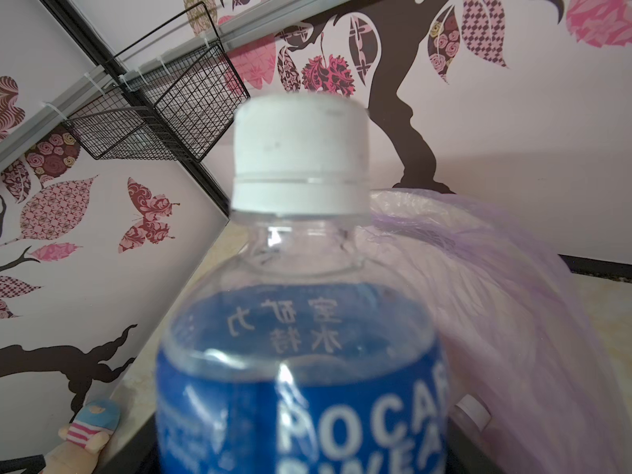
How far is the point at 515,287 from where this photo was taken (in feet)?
0.586

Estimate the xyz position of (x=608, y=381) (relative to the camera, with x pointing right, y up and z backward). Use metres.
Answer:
(0.131, -0.060, -0.131)

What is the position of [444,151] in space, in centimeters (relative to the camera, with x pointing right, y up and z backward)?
(19.6, 12.3, -41.9)

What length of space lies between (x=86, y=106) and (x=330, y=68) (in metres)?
0.505

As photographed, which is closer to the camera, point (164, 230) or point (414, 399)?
point (414, 399)

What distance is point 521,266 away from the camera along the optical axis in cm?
16.9

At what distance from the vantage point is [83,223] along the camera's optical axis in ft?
1.805

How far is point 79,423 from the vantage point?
19.53 inches

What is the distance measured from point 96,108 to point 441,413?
0.726 metres

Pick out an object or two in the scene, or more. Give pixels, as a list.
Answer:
- bag [502, 295]
- held bottle [299, 328]

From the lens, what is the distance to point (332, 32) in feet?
1.128

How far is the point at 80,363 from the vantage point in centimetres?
59.3

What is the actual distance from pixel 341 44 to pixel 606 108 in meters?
0.305

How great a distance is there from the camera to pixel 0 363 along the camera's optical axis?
18.94 inches

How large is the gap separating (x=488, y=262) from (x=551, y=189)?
30.2cm

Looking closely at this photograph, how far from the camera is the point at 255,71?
434 mm

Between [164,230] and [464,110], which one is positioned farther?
[164,230]

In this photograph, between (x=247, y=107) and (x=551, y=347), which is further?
(x=551, y=347)
